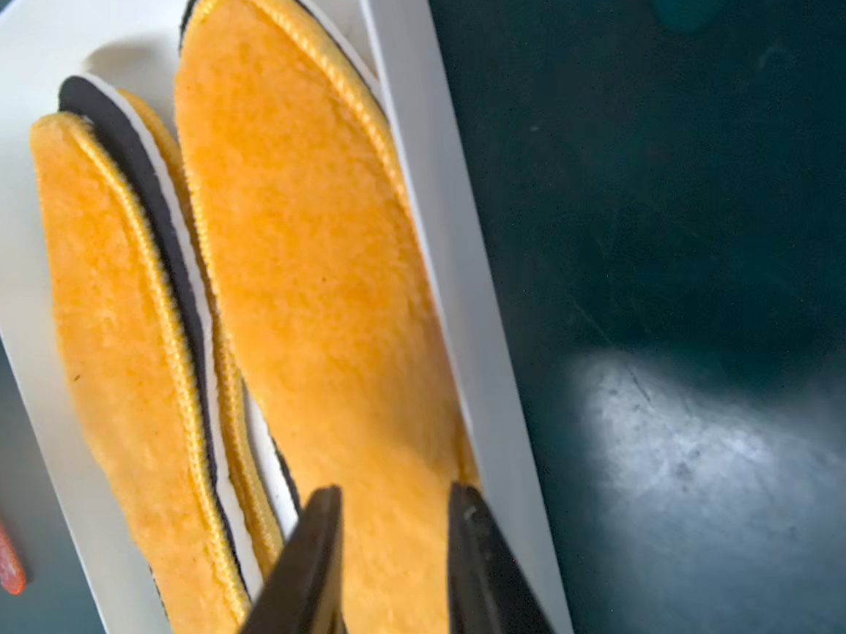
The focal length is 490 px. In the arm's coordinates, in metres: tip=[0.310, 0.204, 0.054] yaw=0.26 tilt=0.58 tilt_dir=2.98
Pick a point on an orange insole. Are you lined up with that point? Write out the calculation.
Orange insole: at (311, 233)
Going straight down, the gripper lands at: (420, 502)
Offset right in the picture ≈ -0.028 m
Offset up in the picture ≈ 0.050 m
Picture right, in the arm's axes = (cos(yaw), sin(yaw)) = (cos(0.26), sin(0.26)) = (0.966, 0.257)
Picture up, in the arm's axes = (-sin(yaw), cos(yaw)) = (-0.257, 0.966)
Move = offset right · picture right + offset up · picture up = -0.028 · (0.966, 0.257) + 0.050 · (-0.257, 0.966) = (-0.040, 0.041) m
Target = tip + move = (0.310, 0.204) + (-0.040, 0.041) = (0.270, 0.245) m
Length of the move = √((-0.040)² + 0.041²) = 0.057 m
Lined up (within 0.02 m)? 0.057 ≥ 0.02, so no
